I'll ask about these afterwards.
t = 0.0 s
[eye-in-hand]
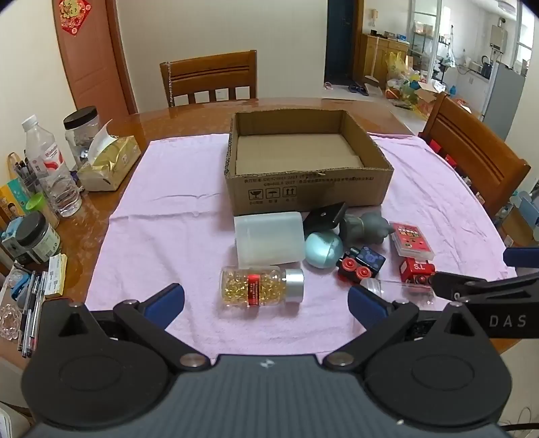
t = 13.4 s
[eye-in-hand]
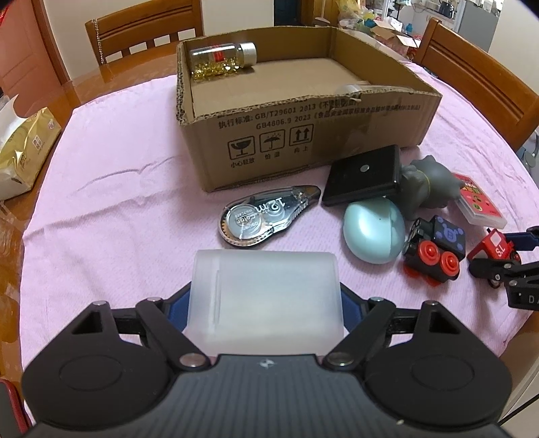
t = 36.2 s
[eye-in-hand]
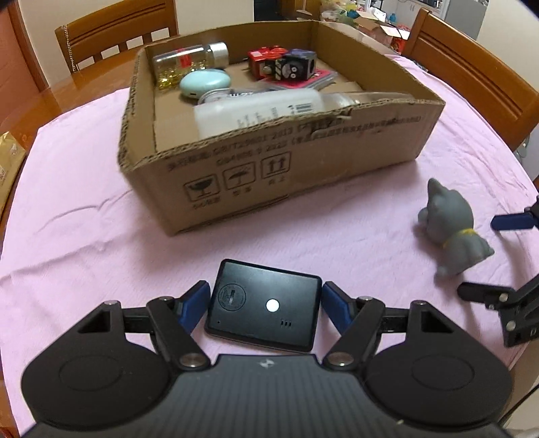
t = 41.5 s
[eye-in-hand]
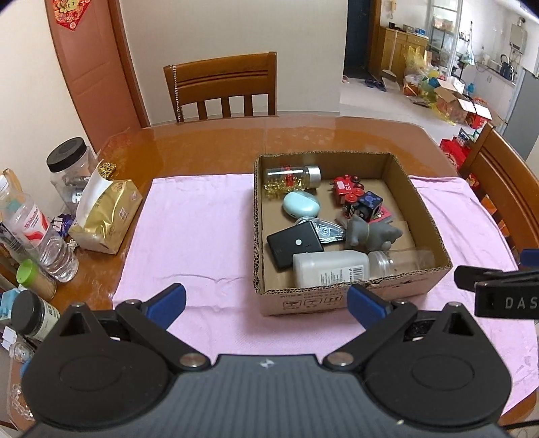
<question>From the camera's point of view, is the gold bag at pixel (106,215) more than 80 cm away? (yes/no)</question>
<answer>No.</answer>
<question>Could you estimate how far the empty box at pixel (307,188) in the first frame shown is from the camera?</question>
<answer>~34.9 cm.</answer>
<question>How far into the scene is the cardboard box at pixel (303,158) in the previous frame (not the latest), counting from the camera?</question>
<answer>~15.7 cm.</answer>
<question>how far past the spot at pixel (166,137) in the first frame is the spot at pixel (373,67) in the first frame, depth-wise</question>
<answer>~239.1 cm.</answer>
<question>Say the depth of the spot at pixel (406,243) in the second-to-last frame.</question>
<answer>~17.6 cm.</answer>
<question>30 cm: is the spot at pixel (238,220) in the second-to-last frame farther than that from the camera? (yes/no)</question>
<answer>No.</answer>
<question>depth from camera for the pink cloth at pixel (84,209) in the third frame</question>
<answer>~18.6 cm.</answer>
